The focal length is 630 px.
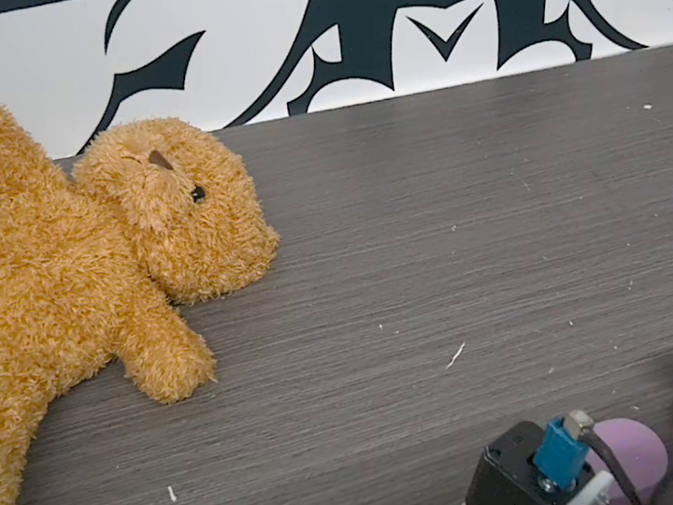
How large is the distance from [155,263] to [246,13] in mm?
311

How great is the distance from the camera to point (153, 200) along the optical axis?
0.409m

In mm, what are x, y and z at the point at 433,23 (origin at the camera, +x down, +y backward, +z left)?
(-231, -677, -108)

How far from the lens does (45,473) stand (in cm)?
38.5

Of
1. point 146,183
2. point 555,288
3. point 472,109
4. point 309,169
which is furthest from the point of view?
point 472,109

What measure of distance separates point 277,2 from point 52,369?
0.402 m

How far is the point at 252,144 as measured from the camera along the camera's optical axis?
2.068 ft

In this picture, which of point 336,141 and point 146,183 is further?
point 336,141

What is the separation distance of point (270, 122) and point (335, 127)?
0.219 feet

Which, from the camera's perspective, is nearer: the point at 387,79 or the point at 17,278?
the point at 17,278

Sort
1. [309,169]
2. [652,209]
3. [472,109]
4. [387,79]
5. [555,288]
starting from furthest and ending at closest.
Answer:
[387,79] > [472,109] > [309,169] > [652,209] > [555,288]

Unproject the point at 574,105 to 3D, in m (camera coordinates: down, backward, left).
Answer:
(-0.141, -0.625, -0.246)

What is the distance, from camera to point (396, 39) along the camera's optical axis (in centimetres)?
68.0

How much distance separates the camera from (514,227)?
0.497m

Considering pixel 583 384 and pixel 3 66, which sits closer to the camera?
pixel 583 384

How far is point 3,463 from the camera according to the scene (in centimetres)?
32.6

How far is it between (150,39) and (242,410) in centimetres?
38.8

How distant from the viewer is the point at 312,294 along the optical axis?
0.468m

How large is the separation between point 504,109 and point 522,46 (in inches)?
4.76

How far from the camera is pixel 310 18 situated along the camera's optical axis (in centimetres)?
65.1

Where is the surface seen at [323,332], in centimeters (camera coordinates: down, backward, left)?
(5.2, -43.9, 0.6)

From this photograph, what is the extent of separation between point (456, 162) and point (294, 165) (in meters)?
0.152

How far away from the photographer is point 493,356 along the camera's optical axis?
1.325ft
